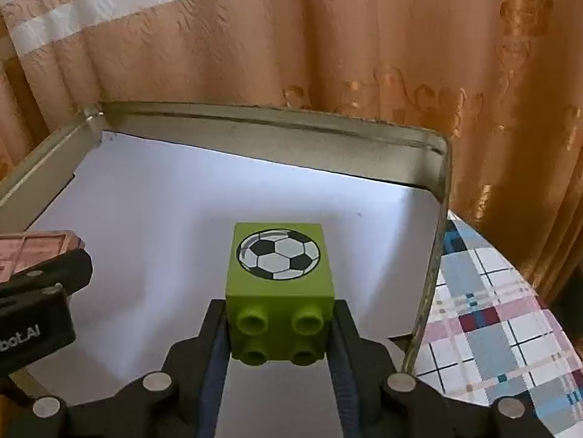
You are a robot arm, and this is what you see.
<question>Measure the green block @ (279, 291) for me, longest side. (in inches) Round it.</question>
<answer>2 inches or so.</answer>
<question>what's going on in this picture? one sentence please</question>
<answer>a black robot gripper is holding a green toy block with a soccer ball picture on it over a white-bottomed tray, with orange-brown curtains behind.</answer>
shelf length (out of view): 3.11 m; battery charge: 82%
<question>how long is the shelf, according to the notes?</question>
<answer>3.11 m</answer>
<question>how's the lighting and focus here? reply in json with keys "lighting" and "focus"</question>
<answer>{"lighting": "soft and fairly even, with faint shadows in the tray", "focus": "mostly clear, with the held object reasonably sharp"}</answer>
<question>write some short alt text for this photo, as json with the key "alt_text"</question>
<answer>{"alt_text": "black gripper fingers holding a green toy brick with a soccer ball print above a white-lined tray"}</answer>
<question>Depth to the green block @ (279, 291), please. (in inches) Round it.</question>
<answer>4 inches, roughly.</answer>
